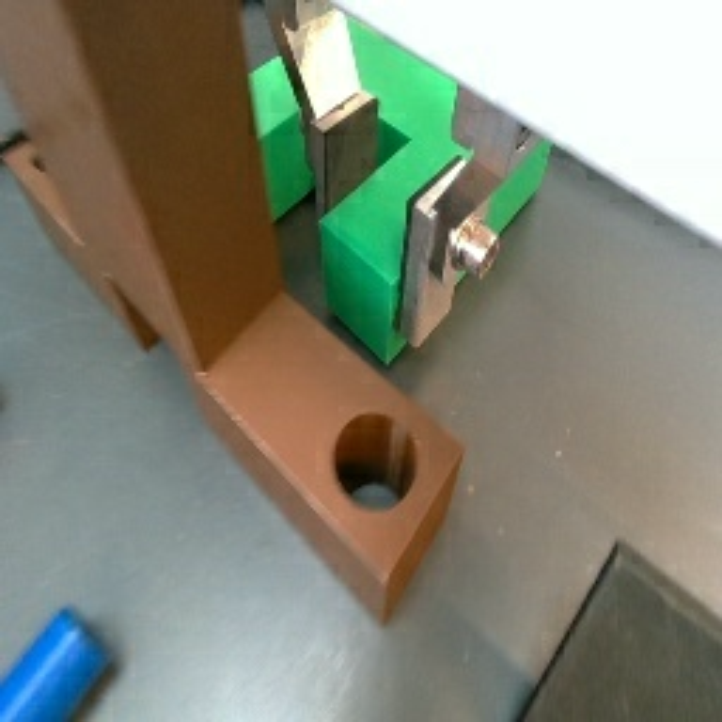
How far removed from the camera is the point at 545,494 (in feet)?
0.423

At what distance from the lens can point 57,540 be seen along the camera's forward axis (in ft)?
0.412

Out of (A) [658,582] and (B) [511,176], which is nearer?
(A) [658,582]

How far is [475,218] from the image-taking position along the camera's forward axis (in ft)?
0.389

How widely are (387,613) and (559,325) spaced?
3.93 inches

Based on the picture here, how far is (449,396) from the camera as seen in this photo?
0.477ft

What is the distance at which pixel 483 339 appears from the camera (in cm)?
15.6

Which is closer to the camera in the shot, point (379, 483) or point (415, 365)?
point (379, 483)

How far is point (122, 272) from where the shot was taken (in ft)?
0.383

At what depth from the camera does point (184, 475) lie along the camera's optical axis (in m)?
0.134

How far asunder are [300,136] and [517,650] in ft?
0.547

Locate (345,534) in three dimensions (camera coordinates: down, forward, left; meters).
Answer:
(0.027, 0.094, 0.001)

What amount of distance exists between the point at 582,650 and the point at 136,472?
12.3cm

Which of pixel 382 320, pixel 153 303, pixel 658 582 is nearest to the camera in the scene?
pixel 658 582

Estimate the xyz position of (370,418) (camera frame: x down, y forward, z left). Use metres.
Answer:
(0.010, 0.109, -0.005)

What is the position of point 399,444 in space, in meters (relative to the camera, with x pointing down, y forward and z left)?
(0.015, 0.112, -0.012)

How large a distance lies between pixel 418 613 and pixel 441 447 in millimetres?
37

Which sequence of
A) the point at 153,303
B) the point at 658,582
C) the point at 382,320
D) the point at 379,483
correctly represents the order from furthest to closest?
the point at 382,320 → the point at 379,483 → the point at 153,303 → the point at 658,582

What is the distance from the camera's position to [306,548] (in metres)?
0.123

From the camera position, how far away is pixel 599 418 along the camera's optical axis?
0.140 meters

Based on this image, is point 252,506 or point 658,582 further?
point 252,506

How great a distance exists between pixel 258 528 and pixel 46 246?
137mm

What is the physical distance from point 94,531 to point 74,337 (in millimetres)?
62
